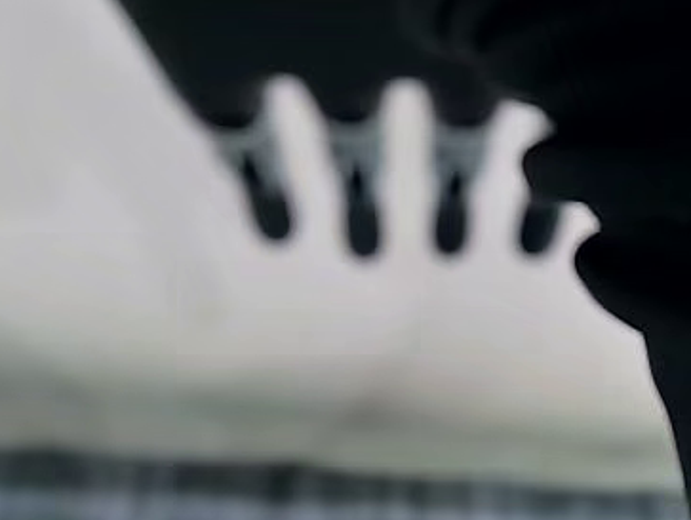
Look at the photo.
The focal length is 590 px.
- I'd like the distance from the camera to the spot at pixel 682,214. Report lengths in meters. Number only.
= 0.069
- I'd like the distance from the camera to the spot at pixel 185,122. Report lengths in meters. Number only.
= 0.379
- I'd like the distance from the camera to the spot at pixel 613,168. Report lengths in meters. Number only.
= 0.073
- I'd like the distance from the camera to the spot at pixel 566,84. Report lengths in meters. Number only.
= 0.075
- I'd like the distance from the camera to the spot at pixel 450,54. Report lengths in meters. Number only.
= 0.089
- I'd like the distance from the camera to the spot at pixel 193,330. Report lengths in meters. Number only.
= 0.542
